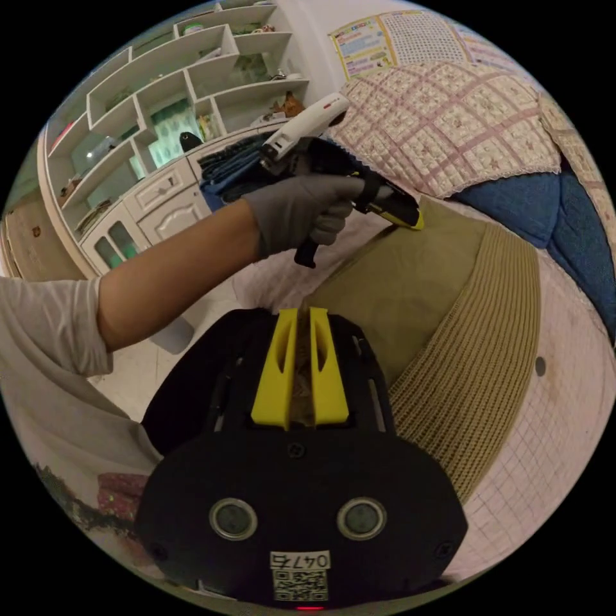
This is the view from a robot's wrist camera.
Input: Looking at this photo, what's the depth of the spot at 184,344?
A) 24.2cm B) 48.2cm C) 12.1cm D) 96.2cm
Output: D
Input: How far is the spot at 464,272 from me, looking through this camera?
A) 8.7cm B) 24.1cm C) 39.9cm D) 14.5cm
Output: D
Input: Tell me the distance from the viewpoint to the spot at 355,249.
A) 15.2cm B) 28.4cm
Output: B
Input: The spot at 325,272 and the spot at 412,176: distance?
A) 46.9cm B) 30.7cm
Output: A
